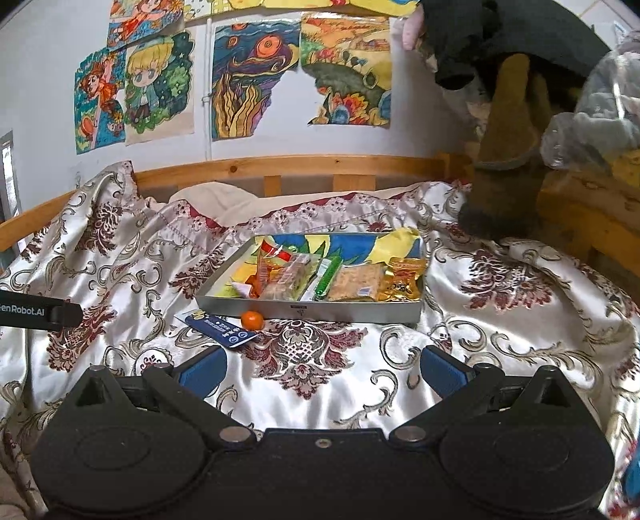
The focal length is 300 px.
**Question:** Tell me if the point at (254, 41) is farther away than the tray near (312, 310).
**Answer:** yes

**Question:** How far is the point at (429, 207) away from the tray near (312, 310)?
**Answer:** about 0.377 meters

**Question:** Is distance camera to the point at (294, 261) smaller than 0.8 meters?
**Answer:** yes

